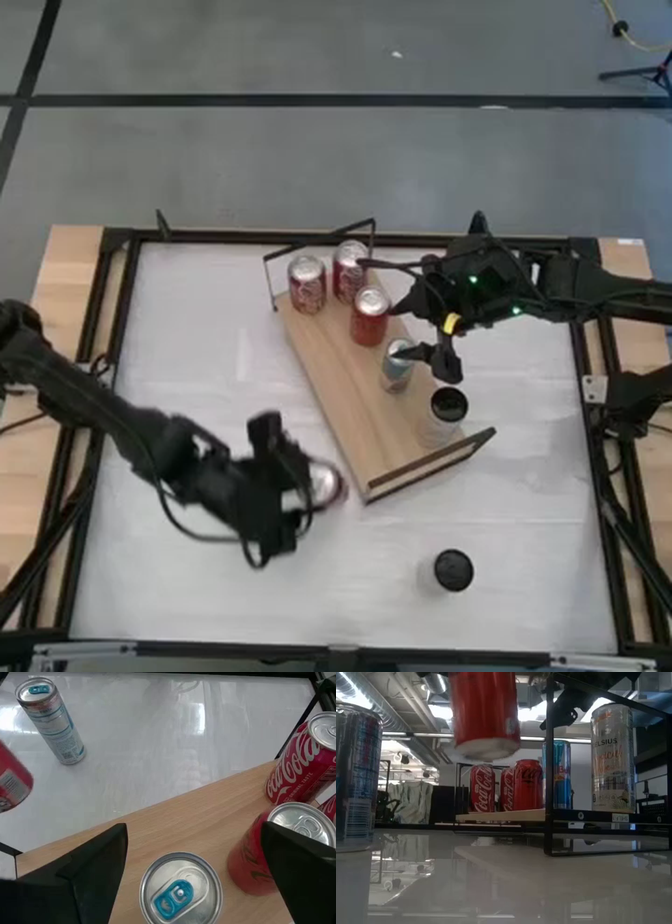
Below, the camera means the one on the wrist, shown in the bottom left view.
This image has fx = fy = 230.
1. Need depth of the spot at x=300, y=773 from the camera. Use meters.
0.244
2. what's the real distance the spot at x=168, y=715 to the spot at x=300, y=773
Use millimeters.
308
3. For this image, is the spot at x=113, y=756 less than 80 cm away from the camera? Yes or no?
yes
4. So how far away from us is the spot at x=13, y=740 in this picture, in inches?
17.4
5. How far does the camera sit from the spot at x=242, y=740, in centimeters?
43.9
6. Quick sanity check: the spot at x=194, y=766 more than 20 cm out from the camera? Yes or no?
yes
